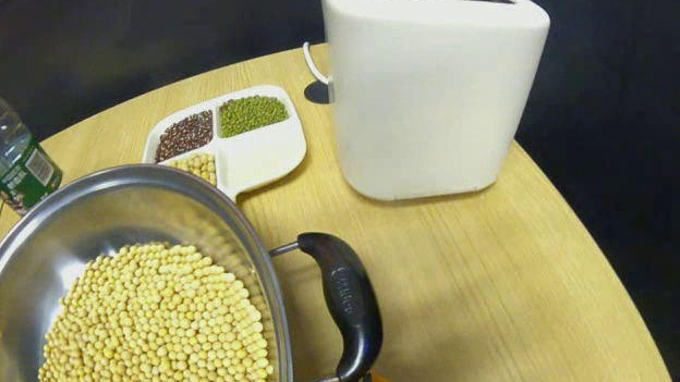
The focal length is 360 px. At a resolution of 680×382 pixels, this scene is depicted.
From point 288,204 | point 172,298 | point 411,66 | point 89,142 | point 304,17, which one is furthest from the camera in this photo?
point 304,17

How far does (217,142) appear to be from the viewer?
0.315m

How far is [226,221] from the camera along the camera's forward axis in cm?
19.0

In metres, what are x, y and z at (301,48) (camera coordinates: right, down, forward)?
(-0.065, -0.264, 0.522)

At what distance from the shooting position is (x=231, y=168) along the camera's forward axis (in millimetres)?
292

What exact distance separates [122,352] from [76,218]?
12.5 cm

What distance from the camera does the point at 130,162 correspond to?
1.147ft

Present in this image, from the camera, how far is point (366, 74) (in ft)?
0.561

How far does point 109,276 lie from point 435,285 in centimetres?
24.3

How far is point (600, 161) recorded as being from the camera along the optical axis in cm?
49.6

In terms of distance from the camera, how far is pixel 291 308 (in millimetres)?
211

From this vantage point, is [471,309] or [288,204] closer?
[471,309]

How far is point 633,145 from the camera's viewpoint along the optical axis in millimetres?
422

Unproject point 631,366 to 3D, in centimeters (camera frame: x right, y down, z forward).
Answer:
(19.0, 12.3, 13.8)

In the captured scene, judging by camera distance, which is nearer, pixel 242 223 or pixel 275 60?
pixel 242 223

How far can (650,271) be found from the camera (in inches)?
17.05

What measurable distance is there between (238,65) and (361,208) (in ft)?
1.230

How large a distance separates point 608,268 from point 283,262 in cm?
24.0

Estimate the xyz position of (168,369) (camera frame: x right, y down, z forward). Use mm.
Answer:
(-111, 122, 172)

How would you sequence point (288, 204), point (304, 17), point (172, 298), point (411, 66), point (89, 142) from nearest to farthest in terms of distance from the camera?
point (411, 66)
point (172, 298)
point (288, 204)
point (89, 142)
point (304, 17)

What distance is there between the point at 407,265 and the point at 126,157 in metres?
0.344

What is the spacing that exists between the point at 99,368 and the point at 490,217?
1.023 ft

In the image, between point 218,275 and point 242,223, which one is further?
point 218,275
